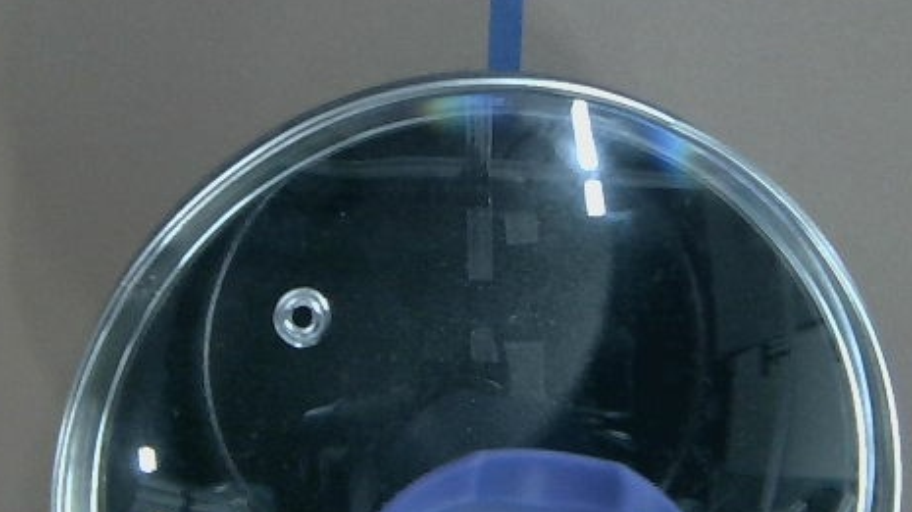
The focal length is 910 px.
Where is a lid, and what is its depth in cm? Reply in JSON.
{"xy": [314, 295], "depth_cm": 24.2}
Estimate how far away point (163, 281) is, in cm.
20.5
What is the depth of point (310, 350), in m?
0.24
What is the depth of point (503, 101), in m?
0.22
